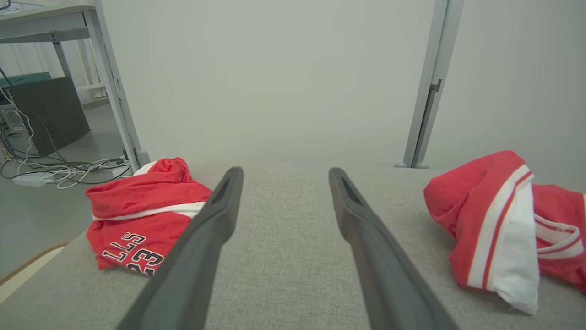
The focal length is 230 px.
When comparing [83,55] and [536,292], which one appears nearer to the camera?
[536,292]

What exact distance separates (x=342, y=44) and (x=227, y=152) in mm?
525

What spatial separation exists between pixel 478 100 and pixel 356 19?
1.365 ft

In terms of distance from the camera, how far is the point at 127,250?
0.240 meters

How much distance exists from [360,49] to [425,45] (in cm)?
17.3

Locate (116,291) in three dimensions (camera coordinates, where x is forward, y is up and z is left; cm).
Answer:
(22.2, -13.5, 18.0)

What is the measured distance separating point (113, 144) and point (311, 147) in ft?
5.147

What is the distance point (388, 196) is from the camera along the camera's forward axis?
0.345 meters

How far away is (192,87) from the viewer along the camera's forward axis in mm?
742

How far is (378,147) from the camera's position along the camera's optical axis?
0.730 metres

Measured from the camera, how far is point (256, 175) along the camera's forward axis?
42.9 centimetres

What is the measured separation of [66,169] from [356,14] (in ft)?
5.528

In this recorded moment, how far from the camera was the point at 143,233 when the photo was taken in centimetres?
25.2

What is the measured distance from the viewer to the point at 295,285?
0.720ft

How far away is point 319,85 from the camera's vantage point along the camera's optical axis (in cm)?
67.7

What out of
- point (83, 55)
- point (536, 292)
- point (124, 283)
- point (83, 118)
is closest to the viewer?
point (536, 292)

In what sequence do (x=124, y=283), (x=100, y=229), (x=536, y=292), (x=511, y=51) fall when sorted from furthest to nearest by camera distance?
(x=511, y=51) > (x=100, y=229) > (x=124, y=283) > (x=536, y=292)

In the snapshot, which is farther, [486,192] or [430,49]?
[430,49]

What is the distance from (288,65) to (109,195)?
561mm

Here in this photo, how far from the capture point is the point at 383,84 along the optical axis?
25.52 inches

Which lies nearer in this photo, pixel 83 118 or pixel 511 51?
pixel 511 51

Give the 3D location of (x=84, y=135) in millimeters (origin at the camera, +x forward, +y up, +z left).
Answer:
(1698, 193, 1630)

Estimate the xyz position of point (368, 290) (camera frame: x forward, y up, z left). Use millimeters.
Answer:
(64, -38, -22)
